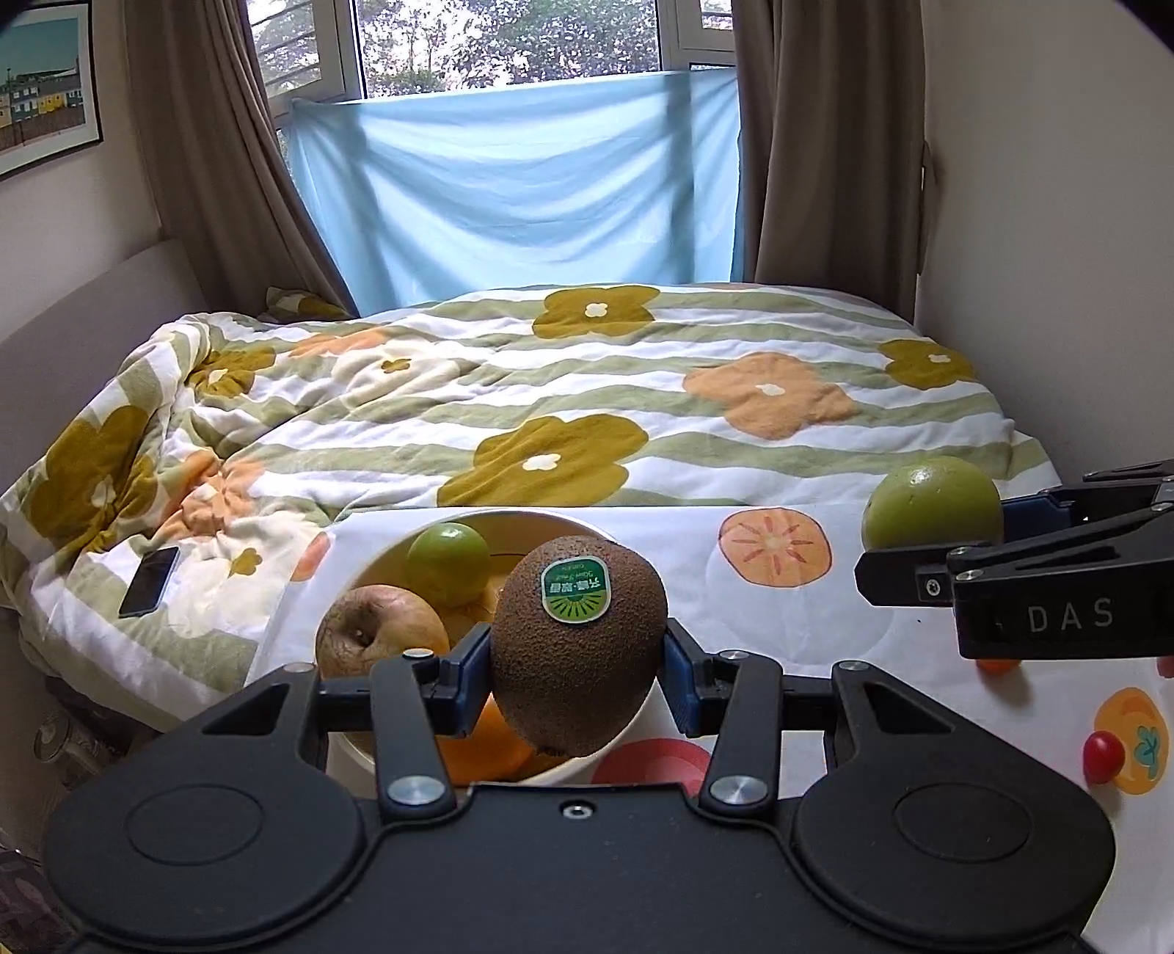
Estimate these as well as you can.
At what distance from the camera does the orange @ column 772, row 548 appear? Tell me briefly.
About 14.2 inches from the camera.
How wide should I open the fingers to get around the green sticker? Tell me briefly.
Around 0.7 inches, I'd say.
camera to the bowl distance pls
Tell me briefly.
14.1 inches from the camera.
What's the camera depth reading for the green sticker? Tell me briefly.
Approximately 5.2 inches.
